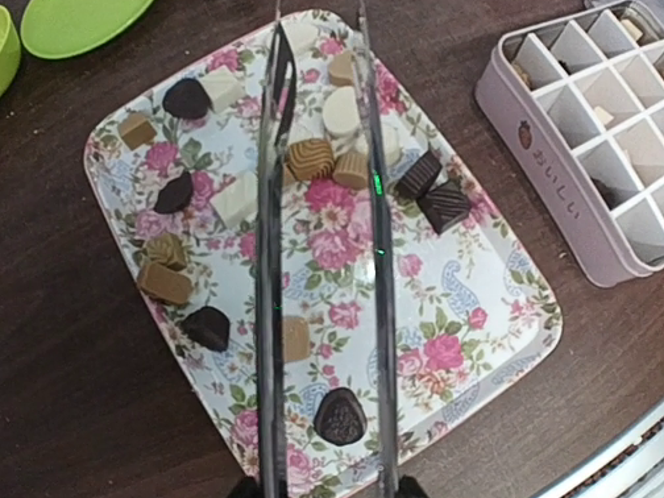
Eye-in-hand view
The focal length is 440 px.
Prompt: If the floral tray at pixel (478, 319) were slid sideways to the farther side edge of the photo, which edge would it reach, left or right?
Response: Left

Prompt: If the image is split into two equal columns numbered 0 and 1 from the left, which holds the floral tray at pixel (478, 319), column 0 or column 1?
Response: Column 1

